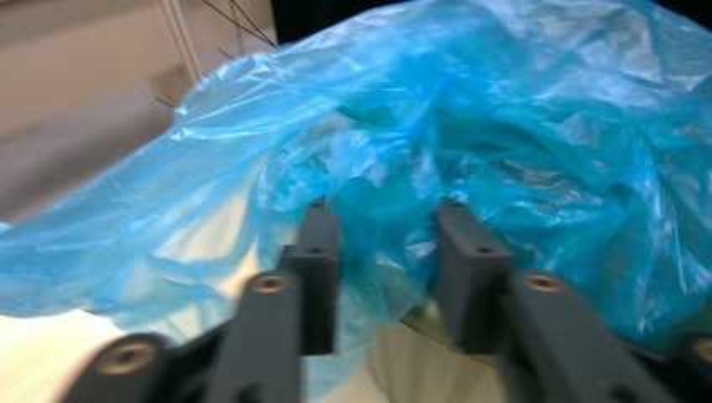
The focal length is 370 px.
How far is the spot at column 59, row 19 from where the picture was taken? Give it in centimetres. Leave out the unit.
116.2
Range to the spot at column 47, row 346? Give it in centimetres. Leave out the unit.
30.7
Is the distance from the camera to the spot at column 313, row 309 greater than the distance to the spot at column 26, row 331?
no
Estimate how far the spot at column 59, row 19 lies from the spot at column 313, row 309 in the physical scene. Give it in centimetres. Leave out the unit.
155.8
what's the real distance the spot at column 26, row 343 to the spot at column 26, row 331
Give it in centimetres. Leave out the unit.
1.3
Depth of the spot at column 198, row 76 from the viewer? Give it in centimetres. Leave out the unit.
157.2
